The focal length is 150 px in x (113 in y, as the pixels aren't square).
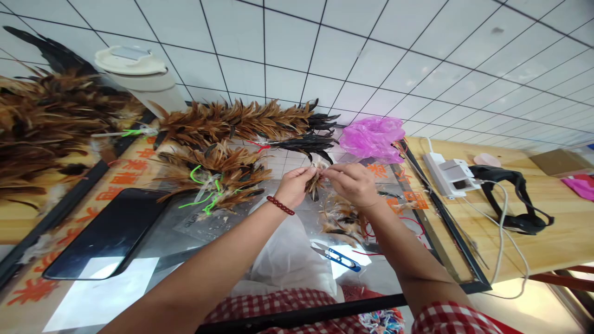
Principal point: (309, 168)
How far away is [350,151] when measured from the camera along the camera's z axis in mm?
451

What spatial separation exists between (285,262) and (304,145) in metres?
0.393

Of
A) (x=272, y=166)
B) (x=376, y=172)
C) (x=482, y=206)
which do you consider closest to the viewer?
(x=376, y=172)

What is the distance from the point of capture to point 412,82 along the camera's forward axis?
1.288 ft

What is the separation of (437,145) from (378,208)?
2.002 ft

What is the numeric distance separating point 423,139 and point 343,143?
43.8 cm

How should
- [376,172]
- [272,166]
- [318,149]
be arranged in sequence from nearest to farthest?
[318,149]
[376,172]
[272,166]

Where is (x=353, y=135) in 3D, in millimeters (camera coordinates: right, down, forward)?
(125, -123, 416)

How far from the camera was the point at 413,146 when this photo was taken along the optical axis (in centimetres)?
60.9

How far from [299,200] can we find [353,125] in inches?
14.02

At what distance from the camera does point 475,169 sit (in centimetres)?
50.2

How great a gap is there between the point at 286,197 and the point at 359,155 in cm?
29.7

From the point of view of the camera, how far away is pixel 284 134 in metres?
0.418

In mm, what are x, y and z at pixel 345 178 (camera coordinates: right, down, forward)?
(60, 22, 243)

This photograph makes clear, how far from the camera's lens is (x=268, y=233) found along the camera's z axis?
0.802 feet

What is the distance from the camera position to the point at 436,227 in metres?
0.383

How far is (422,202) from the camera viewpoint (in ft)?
1.373

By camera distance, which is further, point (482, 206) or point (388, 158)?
point (482, 206)

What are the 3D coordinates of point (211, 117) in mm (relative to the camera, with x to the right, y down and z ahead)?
(-223, -154, 334)

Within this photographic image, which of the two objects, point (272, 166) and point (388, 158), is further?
point (272, 166)

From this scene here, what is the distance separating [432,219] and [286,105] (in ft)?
1.914

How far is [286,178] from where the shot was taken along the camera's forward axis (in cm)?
29.0

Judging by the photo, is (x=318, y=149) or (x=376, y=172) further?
(x=376, y=172)
